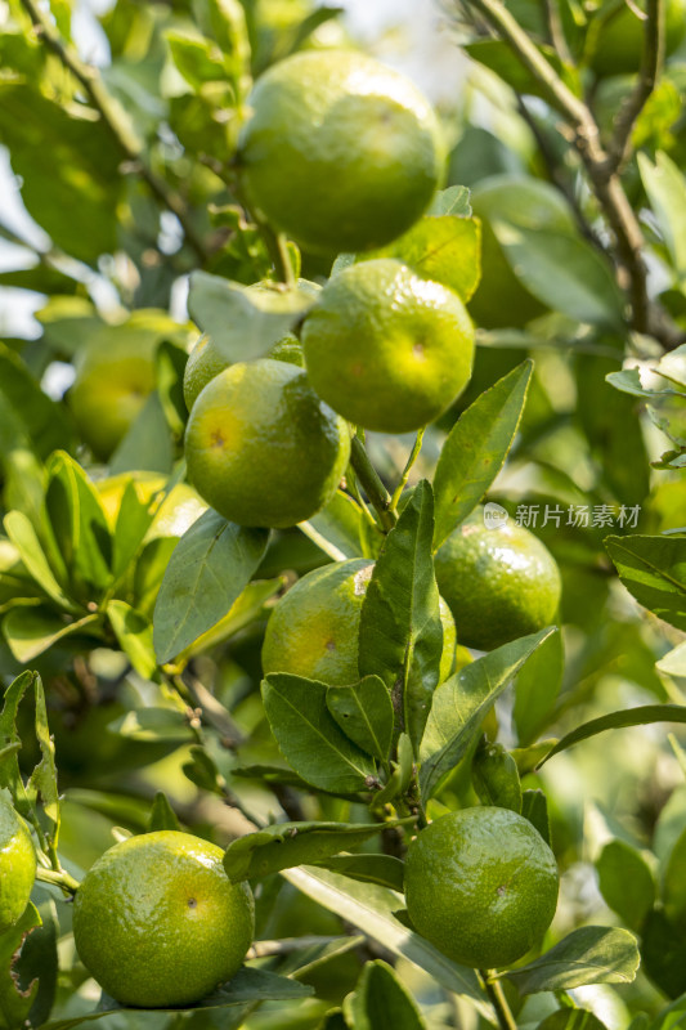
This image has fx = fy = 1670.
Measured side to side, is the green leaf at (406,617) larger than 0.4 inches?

Yes.

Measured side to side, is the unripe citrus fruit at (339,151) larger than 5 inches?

No.

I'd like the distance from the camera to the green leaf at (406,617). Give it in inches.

That's 19.3 inches.

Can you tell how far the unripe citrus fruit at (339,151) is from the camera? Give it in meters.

Close to 0.419 meters.

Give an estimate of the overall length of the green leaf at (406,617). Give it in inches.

I'd put the green leaf at (406,617) at 3.1 inches.

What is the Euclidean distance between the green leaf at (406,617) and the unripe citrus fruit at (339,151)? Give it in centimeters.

About 14.2 centimeters, straight-line.

